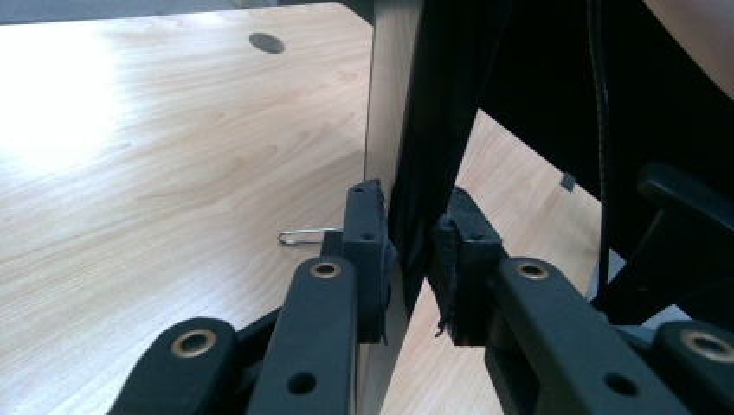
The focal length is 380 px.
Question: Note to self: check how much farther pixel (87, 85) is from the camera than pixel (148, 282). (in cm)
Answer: about 9.0 cm

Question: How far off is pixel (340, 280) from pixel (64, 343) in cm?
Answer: about 23.9 cm

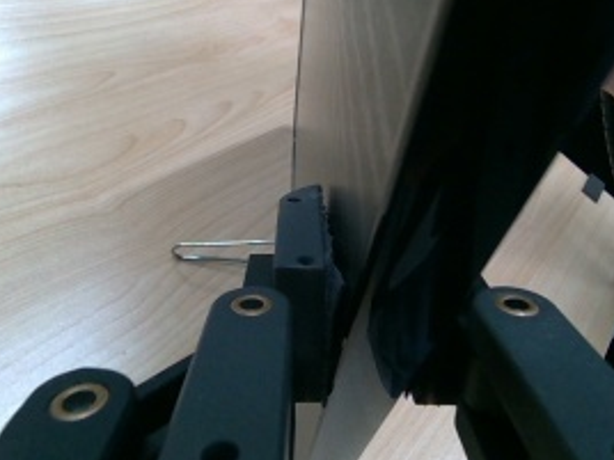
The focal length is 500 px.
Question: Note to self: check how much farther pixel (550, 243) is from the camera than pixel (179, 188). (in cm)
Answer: about 12.9 cm

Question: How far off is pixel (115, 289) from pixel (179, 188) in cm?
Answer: about 8.6 cm

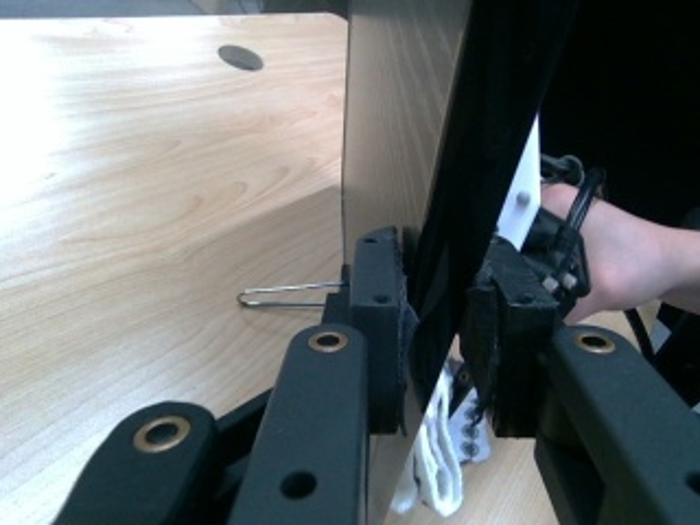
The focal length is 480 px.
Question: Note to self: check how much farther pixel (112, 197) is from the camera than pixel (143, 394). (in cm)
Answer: about 7.9 cm

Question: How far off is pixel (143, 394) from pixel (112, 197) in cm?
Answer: about 15.0 cm

